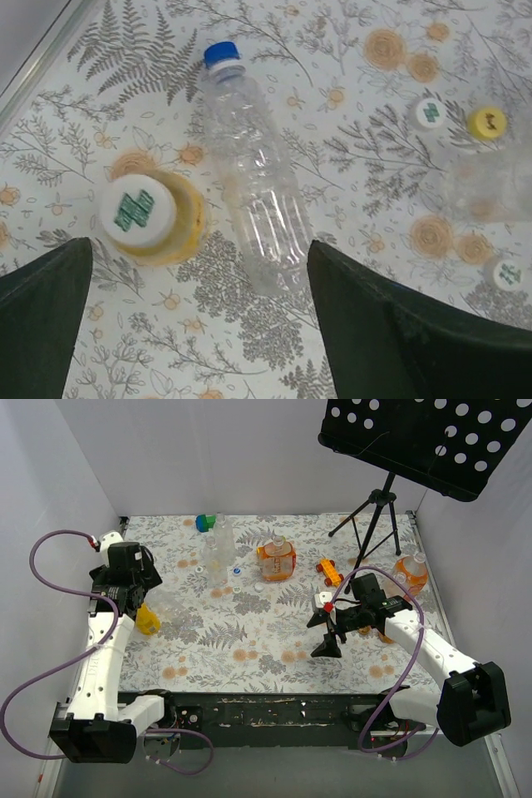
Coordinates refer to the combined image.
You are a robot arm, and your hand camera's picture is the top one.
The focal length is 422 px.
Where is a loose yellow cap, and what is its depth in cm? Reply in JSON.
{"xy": [487, 123], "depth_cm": 38.2}
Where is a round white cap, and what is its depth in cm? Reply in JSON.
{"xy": [138, 212], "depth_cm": 16.8}
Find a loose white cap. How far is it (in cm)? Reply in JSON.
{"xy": [427, 113], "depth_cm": 38.2}
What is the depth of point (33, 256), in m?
0.38
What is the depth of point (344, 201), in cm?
38.7
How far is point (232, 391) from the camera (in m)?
0.37
